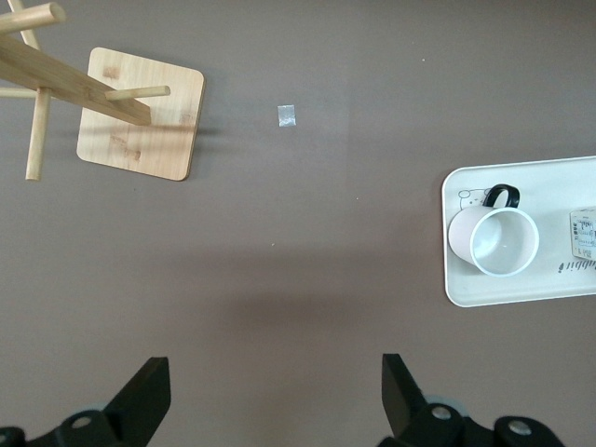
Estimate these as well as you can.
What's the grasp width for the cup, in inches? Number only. 3.8
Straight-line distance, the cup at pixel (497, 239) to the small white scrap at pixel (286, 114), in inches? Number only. 15.0
